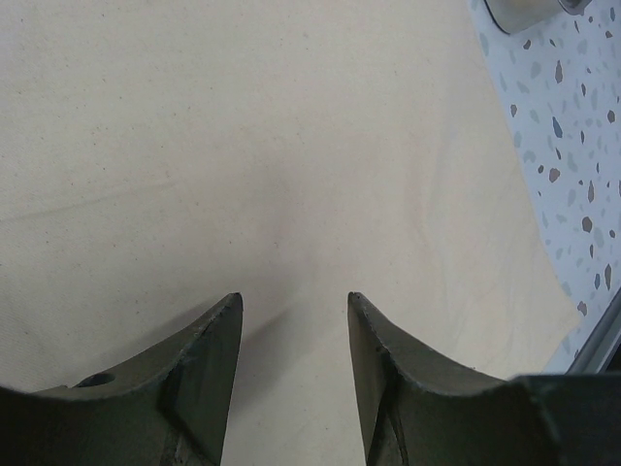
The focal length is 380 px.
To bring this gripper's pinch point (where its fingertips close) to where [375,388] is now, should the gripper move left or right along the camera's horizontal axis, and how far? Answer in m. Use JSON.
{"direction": "right", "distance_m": 0.022}

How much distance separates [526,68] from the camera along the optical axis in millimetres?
311

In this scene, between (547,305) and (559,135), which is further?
(559,135)

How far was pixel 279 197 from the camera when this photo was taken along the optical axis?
0.179 m

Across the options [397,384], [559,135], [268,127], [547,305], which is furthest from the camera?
[559,135]

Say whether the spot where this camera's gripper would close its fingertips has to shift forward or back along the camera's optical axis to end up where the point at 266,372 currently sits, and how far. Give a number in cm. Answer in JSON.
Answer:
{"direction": "forward", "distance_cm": 2.3}

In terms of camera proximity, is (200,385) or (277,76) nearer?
(200,385)

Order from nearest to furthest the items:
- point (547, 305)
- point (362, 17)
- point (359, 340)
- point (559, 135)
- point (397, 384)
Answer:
point (397, 384), point (359, 340), point (362, 17), point (547, 305), point (559, 135)

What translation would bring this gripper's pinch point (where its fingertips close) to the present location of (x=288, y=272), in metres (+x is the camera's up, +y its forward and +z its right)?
(0.007, 0.032, -0.005)

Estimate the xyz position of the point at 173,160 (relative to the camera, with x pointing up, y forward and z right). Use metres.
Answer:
(0.031, 0.153, -0.058)

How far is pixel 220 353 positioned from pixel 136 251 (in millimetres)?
62

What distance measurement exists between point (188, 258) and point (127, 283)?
25 mm

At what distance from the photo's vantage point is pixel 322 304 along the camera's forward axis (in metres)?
0.189

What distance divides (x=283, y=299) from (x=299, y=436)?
66mm

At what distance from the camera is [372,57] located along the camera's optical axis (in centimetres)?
21.5

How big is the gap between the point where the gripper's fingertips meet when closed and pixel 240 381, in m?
0.049

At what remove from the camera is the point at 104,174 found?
0.139 metres

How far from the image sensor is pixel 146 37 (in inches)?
5.85

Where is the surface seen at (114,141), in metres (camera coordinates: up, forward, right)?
(0.036, 0.141, -0.077)

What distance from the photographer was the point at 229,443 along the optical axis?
160 millimetres

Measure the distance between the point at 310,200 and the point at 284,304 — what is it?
52mm

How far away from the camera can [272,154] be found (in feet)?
0.583

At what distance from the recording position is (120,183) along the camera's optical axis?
142 millimetres

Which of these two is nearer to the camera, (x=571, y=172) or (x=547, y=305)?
(x=547, y=305)

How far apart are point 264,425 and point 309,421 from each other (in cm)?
2.4

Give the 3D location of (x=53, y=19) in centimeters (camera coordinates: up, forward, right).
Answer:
(7.6, 13.2, -9.3)
